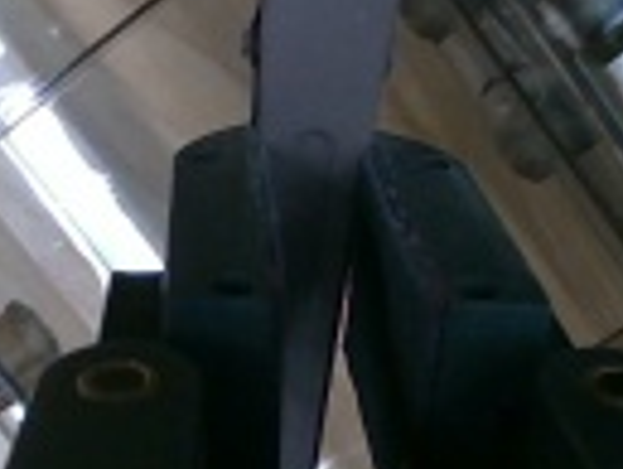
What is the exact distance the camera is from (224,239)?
0.082 meters

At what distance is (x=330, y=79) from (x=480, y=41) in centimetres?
9.0

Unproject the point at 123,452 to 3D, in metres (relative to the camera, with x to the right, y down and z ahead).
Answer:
(-0.012, 0.013, 0.065)

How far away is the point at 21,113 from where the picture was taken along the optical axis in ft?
0.559

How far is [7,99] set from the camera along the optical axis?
0.170 metres

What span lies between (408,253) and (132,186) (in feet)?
0.326

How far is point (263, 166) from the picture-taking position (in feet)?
0.304

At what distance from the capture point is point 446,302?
0.075 meters

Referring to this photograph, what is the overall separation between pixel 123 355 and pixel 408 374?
0.022m

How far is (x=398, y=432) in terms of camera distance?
8.2cm

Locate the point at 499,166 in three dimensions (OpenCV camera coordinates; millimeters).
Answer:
(31, -12, 179)

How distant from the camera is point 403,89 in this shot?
17.5 cm

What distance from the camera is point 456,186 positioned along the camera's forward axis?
9.2 centimetres

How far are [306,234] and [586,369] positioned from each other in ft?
0.100

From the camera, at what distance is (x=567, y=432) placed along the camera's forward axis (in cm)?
6.9

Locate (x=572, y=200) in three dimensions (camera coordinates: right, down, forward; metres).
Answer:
(0.043, -0.006, 0.181)
